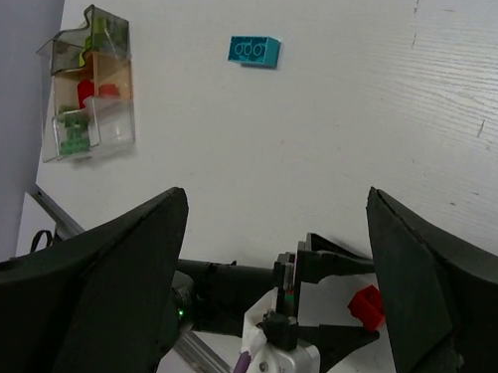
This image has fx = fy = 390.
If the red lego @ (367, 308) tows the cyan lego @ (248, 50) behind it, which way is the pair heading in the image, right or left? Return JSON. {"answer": "right"}
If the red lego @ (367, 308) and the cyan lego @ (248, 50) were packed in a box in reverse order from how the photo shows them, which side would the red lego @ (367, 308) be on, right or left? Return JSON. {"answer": "left"}
